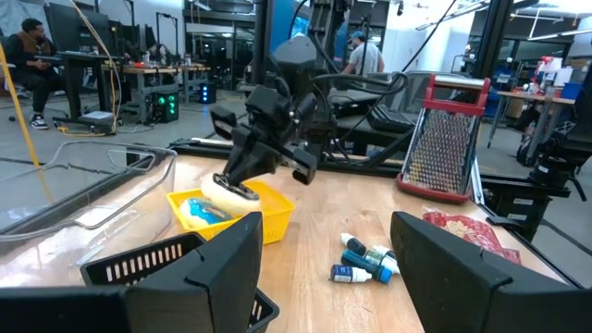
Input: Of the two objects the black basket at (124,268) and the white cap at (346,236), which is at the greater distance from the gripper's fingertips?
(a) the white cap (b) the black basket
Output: (a) the white cap
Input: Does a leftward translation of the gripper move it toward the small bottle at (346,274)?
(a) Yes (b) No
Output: (b) No
